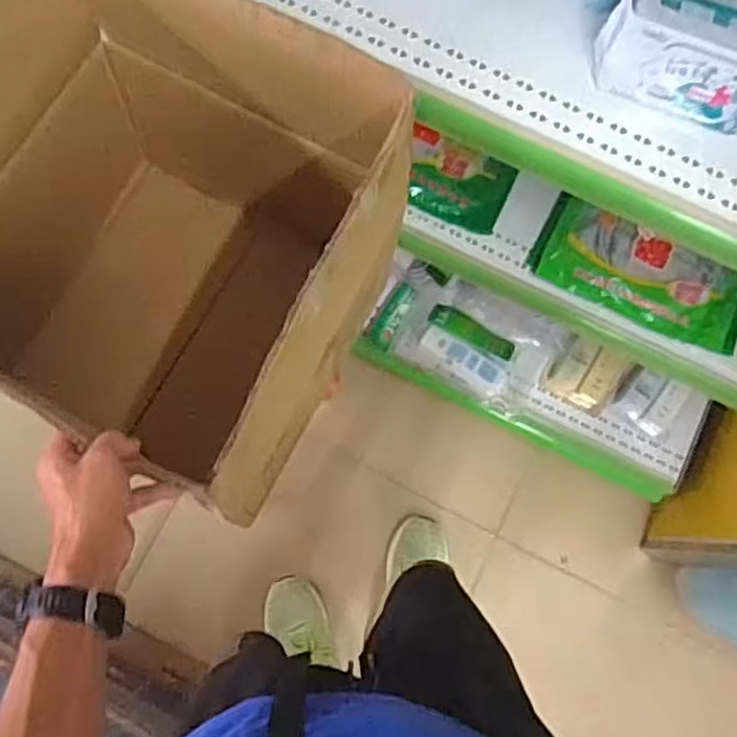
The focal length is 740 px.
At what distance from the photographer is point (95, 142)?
3.230ft

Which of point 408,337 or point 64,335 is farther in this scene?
point 408,337

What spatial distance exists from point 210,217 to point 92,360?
1.083 ft

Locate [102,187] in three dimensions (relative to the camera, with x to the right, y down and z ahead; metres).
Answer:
(-0.376, -0.254, 1.016)

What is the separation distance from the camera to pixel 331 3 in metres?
0.726

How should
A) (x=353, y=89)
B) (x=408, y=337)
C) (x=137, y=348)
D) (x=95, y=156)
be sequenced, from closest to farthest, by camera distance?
(x=353, y=89)
(x=95, y=156)
(x=137, y=348)
(x=408, y=337)

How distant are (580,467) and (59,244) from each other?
1006 millimetres

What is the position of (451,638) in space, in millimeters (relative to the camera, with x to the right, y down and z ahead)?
(84, 275, 762)

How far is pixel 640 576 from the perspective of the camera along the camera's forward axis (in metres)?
1.423

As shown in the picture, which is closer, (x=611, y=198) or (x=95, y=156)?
(x=611, y=198)

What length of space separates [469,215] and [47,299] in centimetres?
59.8

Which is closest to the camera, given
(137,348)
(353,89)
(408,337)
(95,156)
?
(353,89)

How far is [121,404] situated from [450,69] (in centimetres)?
70.0

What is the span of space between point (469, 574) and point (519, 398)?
35.1 cm

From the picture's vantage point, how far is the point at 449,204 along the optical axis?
1014 mm

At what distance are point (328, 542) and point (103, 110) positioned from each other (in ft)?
2.865

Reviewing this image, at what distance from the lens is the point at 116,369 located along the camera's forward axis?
111.2 centimetres

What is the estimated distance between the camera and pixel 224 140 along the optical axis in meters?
1.171

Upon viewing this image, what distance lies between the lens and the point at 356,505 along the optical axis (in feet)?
4.742

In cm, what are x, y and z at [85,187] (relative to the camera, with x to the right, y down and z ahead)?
(-39.3, -25.0, 99.9)

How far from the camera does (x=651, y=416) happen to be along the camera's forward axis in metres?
1.346

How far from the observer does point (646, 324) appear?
0.974 metres

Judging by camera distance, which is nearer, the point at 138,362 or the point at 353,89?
the point at 353,89
